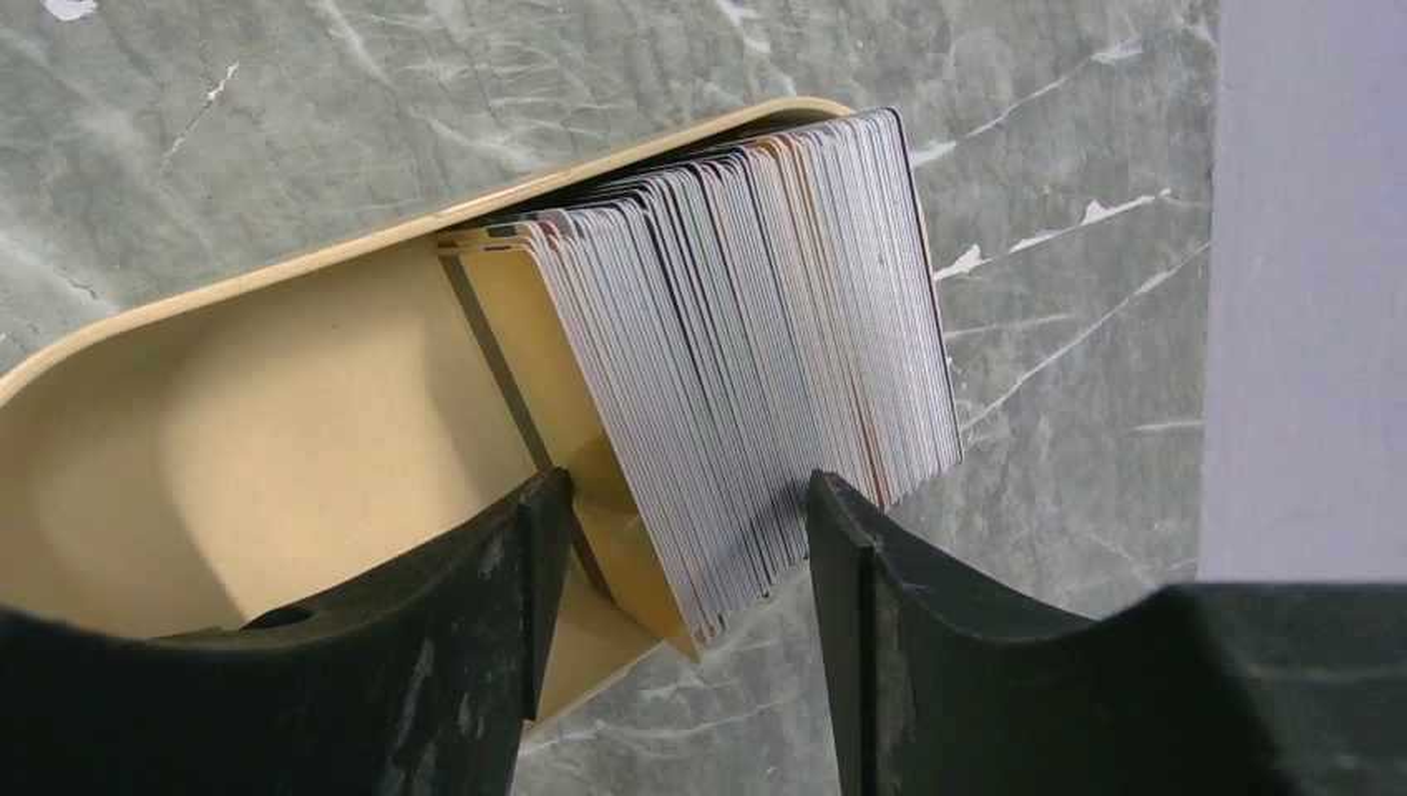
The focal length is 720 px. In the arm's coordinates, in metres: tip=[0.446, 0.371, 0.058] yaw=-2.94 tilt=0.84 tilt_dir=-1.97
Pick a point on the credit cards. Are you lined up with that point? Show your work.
Credit cards: pixel (755, 350)
Spot straight below the gripper: (688, 484)
Gap right in the image ~ 0.008 m
Gap up in the image ~ 0.028 m
Image right, in the arm's axes = (cos(yaw), sin(yaw)) = (cos(-2.94), sin(-2.94)) = (-0.980, -0.200)
Image up, in the arm's axes = (-sin(yaw), cos(yaw)) = (0.200, -0.980)
Move = gap right * image right + gap up * image up = 0.008 * (-0.980, -0.200) + 0.028 * (0.200, -0.980) = (-0.002, -0.029) m
New position = tip + move = (0.446, 0.371) + (-0.002, -0.029) = (0.444, 0.342) m
Length of the move = sqrt((-0.002)**2 + (-0.029)**2) = 0.029 m
Lined up (within 0.02 m)? 0.029 >= 0.02, so no
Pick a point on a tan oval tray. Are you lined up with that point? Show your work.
Tan oval tray: pixel (282, 433)
Spot straight below the gripper: (688, 484)
Gap right in the image ~ -0.071 m
Gap up in the image ~ 0.011 m
Image right, in the arm's axes = (cos(yaw), sin(yaw)) = (cos(-2.94), sin(-2.94)) = (-0.980, -0.200)
Image up, in the arm's axes = (-sin(yaw), cos(yaw)) = (0.200, -0.980)
Move = gap right * image right + gap up * image up = -0.071 * (-0.980, -0.200) + 0.011 * (0.200, -0.980) = (0.072, 0.003) m
New position = tip + move = (0.446, 0.371) + (0.072, 0.003) = (0.518, 0.374) m
Length of the move = sqrt(0.072**2 + 0.003**2) = 0.072 m
Lined up (within 0.02 m)? 0.072 >= 0.02, so no
